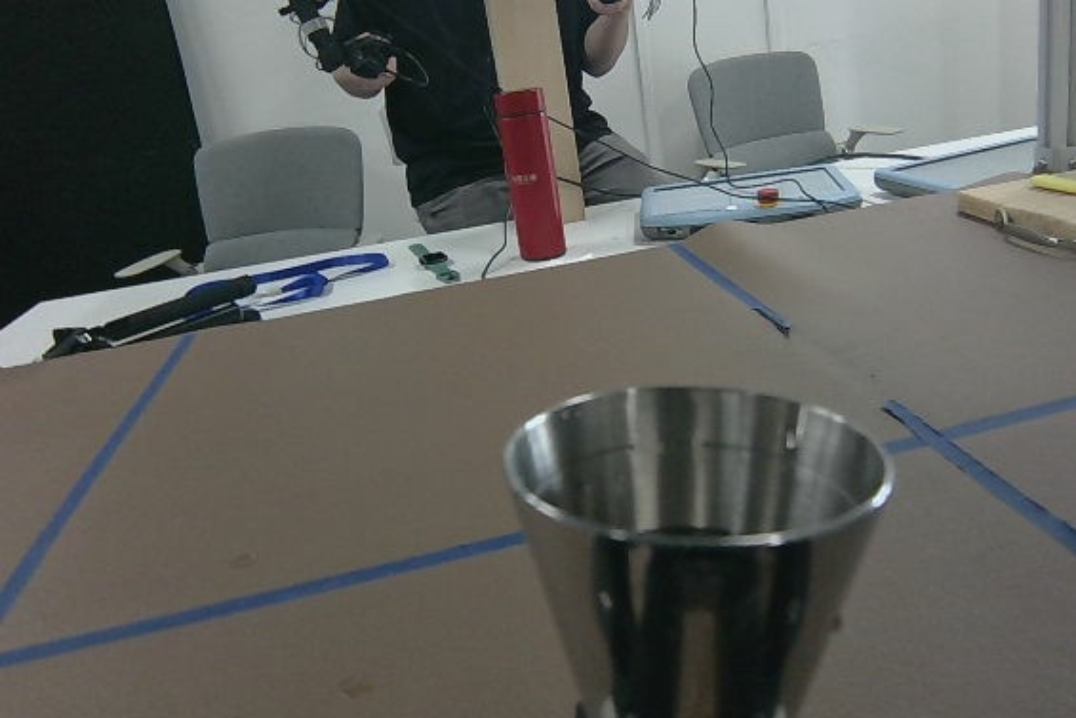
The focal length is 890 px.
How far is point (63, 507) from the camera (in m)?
0.450
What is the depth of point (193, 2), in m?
2.301
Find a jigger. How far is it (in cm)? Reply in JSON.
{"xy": [696, 520], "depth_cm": 18.5}
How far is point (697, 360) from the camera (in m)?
0.524
